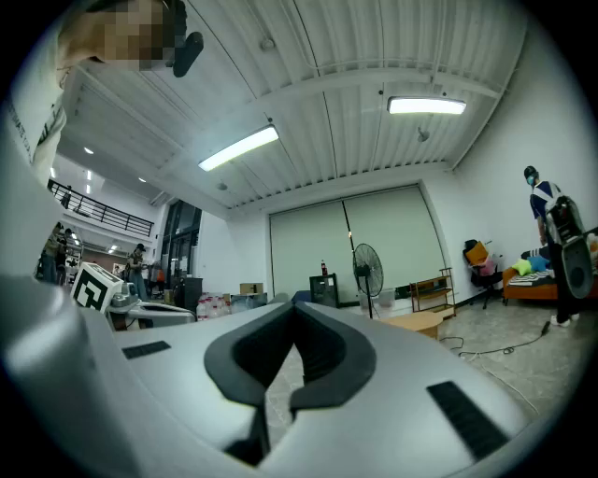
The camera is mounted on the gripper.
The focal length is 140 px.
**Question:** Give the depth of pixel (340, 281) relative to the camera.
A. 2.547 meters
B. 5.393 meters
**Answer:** A.

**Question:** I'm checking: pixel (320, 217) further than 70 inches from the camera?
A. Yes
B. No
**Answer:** A.

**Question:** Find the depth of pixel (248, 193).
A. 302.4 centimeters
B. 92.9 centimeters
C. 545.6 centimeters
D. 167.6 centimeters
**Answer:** A.

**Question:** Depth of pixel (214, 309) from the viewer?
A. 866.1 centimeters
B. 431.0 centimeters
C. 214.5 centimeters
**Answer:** C.

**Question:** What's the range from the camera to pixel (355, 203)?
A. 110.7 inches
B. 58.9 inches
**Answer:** A.

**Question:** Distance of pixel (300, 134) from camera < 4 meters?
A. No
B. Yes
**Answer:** B.

